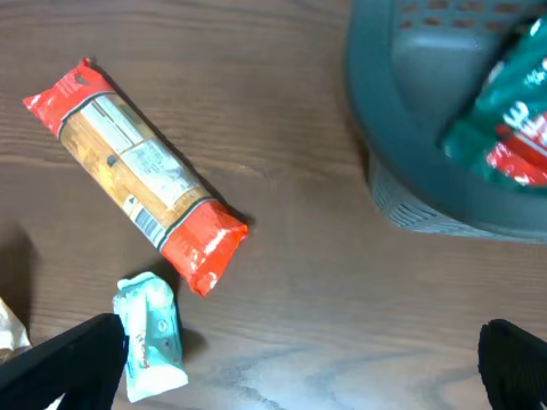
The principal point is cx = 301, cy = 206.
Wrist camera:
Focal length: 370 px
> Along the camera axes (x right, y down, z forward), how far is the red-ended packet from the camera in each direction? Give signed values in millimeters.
(-122, 13, 376)
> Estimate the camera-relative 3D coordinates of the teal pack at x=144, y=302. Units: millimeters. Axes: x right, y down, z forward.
(-152, 94, 356)
